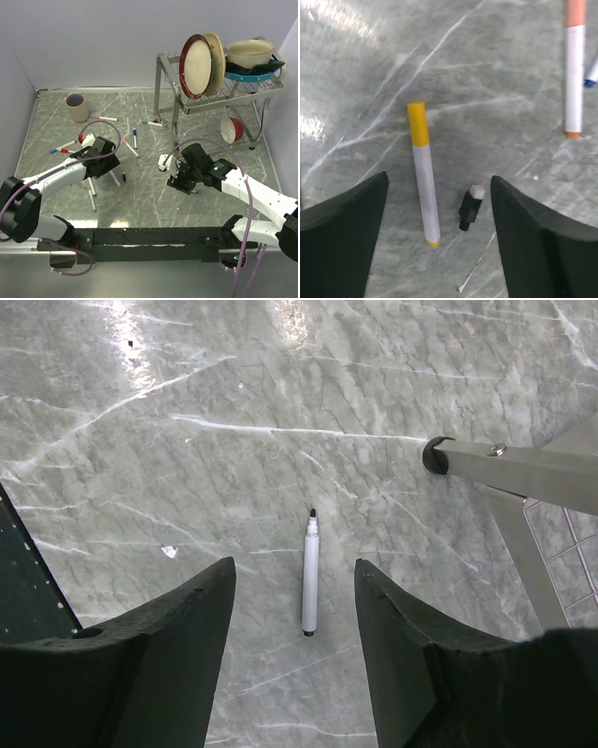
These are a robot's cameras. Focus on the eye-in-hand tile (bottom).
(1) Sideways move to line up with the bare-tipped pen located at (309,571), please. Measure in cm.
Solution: right: 0.7 cm
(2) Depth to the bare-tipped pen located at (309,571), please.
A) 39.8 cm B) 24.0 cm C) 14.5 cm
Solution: B
